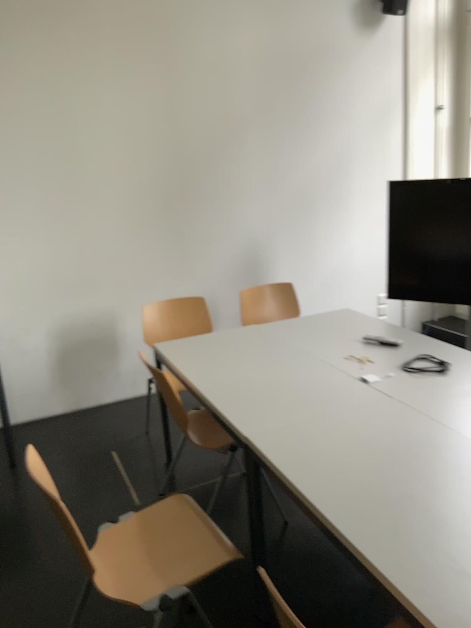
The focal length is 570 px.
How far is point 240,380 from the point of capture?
239cm

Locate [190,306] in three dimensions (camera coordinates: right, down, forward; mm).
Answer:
(-280, -48, 3511)

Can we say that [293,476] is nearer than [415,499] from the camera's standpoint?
No

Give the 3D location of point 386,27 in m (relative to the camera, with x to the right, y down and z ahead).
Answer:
(1.16, -2.19, 4.40)

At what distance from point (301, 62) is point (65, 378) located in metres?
2.84

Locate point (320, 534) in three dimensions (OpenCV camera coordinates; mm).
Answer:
(364, 949, 2462)

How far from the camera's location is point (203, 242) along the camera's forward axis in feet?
13.7

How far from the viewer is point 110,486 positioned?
299 centimetres

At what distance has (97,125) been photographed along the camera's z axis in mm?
3680

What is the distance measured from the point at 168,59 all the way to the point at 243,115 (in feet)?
2.11

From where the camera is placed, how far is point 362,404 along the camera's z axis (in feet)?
6.83

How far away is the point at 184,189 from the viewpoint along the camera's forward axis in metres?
4.02

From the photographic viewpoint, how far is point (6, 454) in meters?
3.45

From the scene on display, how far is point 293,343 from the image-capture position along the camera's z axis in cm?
282

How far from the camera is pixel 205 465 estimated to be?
3.14 meters

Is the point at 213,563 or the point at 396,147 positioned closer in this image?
the point at 213,563

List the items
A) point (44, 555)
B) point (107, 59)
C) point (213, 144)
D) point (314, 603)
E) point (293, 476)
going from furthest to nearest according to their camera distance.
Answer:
point (213, 144), point (107, 59), point (44, 555), point (314, 603), point (293, 476)

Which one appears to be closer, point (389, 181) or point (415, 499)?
point (415, 499)

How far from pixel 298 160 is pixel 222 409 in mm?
2759

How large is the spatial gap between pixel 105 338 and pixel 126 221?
2.72 ft

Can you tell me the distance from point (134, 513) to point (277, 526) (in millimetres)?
823

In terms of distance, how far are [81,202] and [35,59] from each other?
88 centimetres

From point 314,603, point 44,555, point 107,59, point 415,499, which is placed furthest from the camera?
point 107,59
